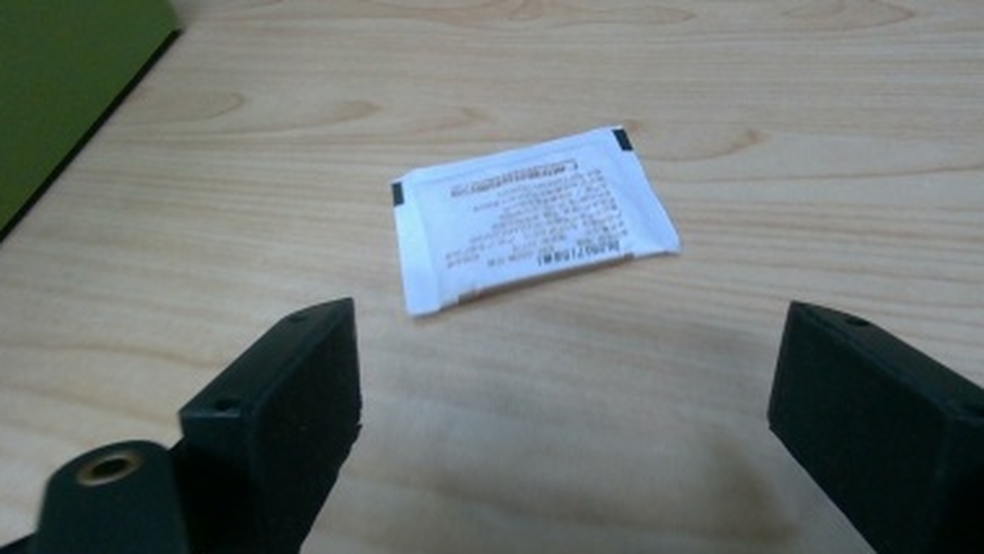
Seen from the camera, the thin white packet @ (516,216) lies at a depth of 14.8 cm.
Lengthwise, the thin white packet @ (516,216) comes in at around 6.8 cm.
